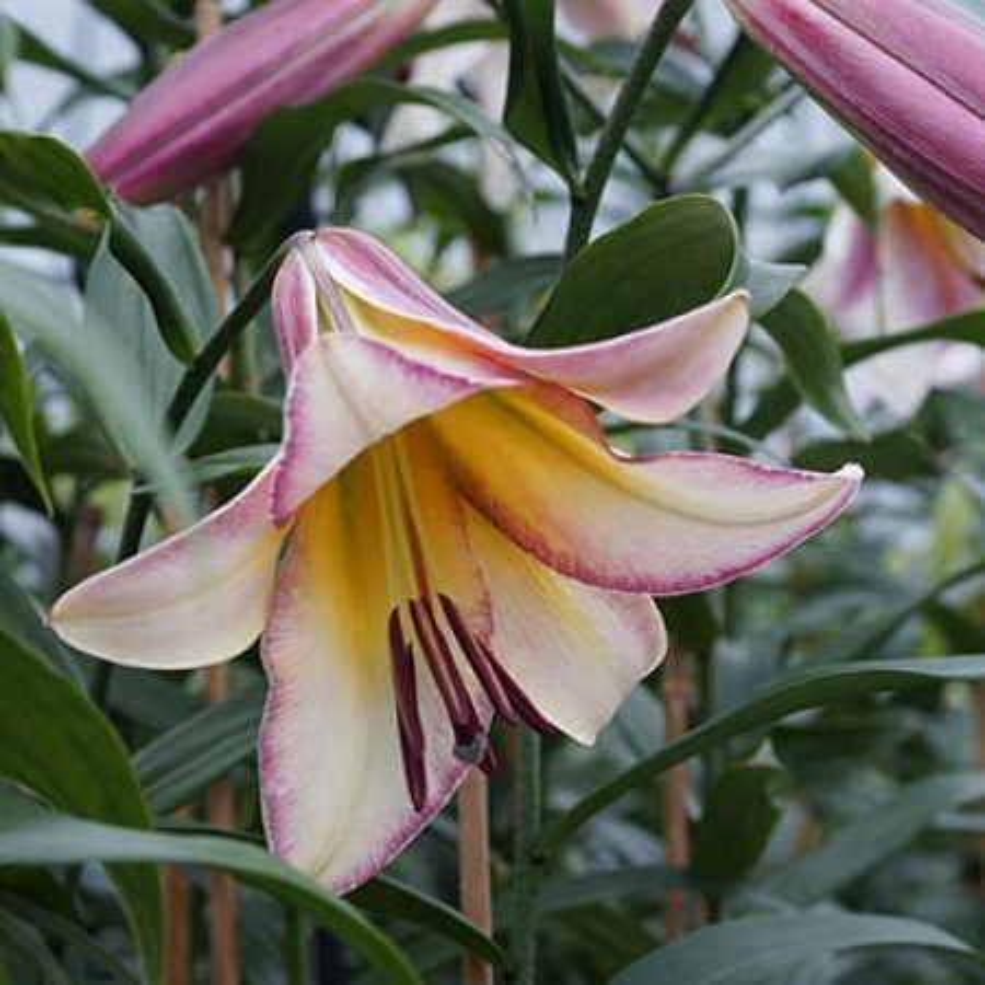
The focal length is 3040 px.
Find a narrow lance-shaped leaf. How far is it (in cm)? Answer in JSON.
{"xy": [314, 134], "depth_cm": 93.6}
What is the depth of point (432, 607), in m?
0.74
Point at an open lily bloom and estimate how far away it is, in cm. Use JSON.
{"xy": [441, 546], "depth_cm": 75.5}
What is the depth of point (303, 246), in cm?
72.9
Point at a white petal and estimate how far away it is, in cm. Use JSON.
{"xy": [182, 592], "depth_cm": 68.3}
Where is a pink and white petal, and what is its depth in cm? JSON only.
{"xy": [585, 371], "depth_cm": 68.1}
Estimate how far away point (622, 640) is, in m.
0.76
